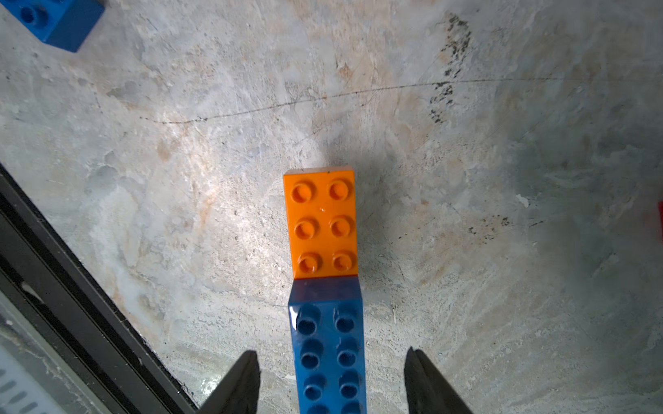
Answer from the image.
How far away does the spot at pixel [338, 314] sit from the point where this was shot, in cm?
It's about 11.2 cm away.
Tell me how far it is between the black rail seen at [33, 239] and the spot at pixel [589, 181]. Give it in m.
approx 0.377 m
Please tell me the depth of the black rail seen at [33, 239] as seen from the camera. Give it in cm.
That's 18.2 cm.
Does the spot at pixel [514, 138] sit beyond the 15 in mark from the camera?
no
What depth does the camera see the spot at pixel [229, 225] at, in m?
Depth: 0.185 m.
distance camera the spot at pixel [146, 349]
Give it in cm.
20.3 cm, roughly.
